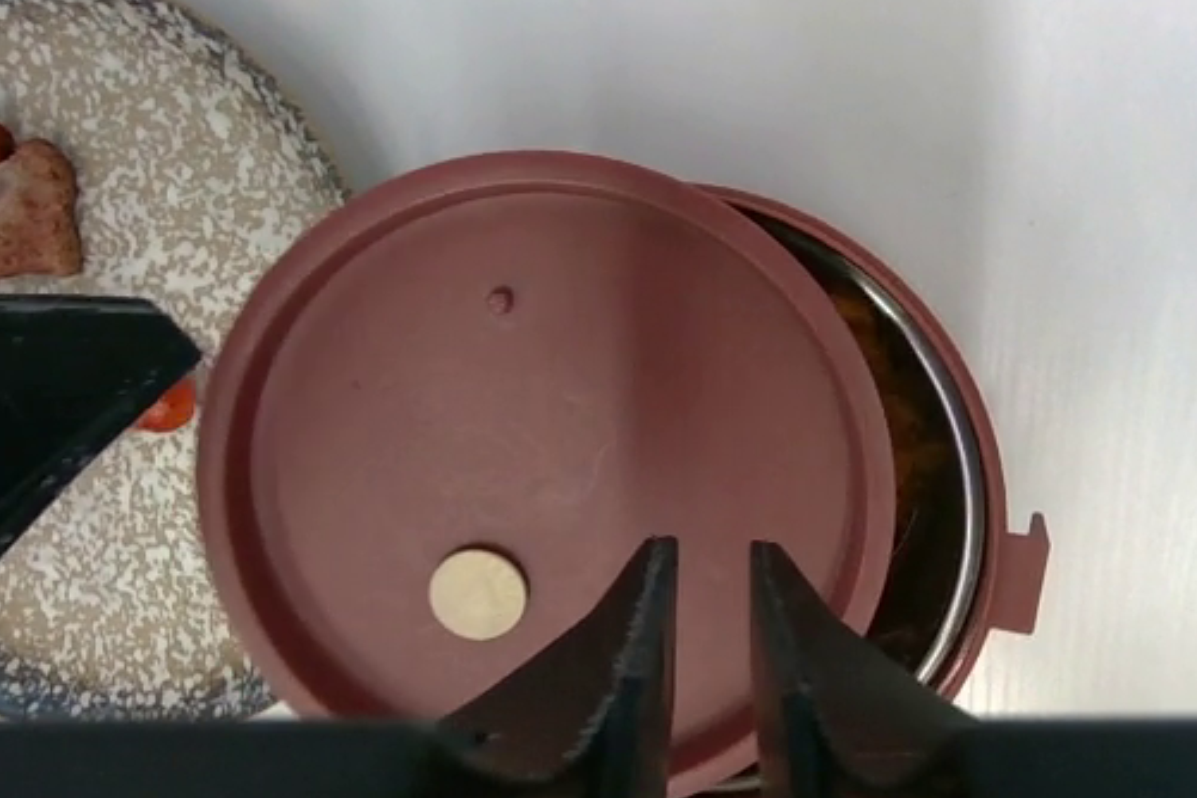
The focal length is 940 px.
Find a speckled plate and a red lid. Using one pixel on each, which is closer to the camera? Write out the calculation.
Speckled plate: at (204, 170), depth: about 30.8 cm
Red lid: at (550, 361), depth: about 19.1 cm
Depths: 19.1 < 30.8
Closer: red lid
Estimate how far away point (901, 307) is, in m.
0.187
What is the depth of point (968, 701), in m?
0.293
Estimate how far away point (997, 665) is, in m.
0.289
